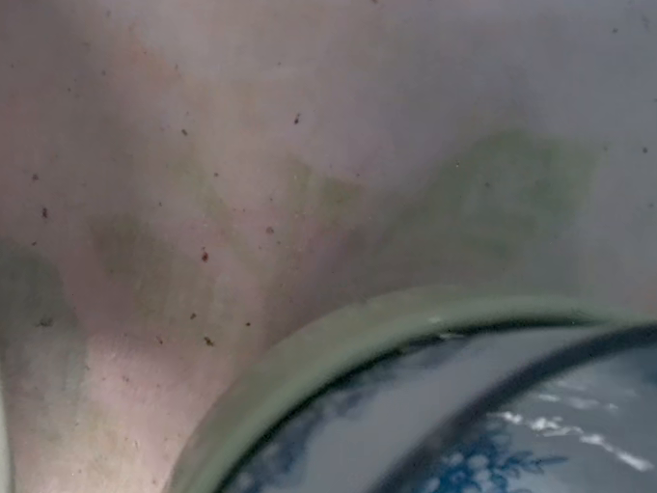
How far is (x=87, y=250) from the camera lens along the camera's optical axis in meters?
0.141

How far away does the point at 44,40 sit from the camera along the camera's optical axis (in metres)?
0.134

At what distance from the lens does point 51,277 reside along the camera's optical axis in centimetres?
13.9

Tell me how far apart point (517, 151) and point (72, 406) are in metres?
0.119

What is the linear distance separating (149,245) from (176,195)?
0.49 inches

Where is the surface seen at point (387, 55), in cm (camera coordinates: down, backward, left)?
(-4.0, -15.7, -1.1)

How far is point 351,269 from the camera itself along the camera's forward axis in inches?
6.31

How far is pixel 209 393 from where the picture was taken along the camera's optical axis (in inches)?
6.03

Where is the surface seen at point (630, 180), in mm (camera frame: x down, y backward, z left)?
(-14, -178, -68)

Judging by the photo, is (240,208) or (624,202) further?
(624,202)

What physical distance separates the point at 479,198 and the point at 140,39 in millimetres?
86

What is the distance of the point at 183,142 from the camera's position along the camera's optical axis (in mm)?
146

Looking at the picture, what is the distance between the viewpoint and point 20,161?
0.443 ft

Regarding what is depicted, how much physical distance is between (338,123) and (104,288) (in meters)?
0.065

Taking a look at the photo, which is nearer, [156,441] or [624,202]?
[156,441]

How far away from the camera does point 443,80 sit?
162mm
